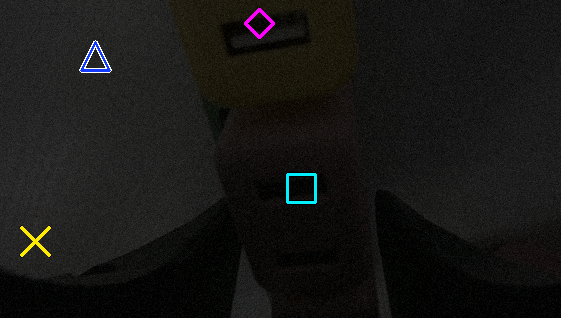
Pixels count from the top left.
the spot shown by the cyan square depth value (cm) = 6.9
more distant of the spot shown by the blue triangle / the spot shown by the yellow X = spot shown by the yellow X
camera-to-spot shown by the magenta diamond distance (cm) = 5.5
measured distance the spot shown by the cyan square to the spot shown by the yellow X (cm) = 17.9
